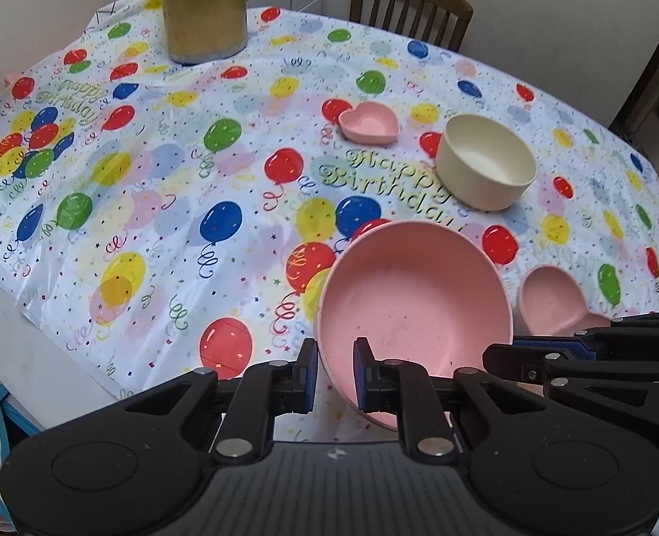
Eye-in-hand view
What distance is pixel column 315, row 92 from the camera at in centimeters? Format: JSON -> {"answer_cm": 39.8}
Please report the distance between the lens and pixel column 334, row 208. [centimeters] Format: JSON -> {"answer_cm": 31.6}
what is distance of the balloon tablecloth at column 156, row 197 to the camera
[centimeters] Format: JSON -> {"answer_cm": 30.8}
At what distance from the camera does pixel column 256, row 394 appear in centimeters? Format: JSON -> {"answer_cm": 8.2}
How far does pixel column 572, row 285 lie from the point of view of this shot in centimeters? Format: JSON -> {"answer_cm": 22.9}
i need the depth for pixel column 53, row 189
[centimeters] Format: JSON -> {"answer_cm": 29.0}
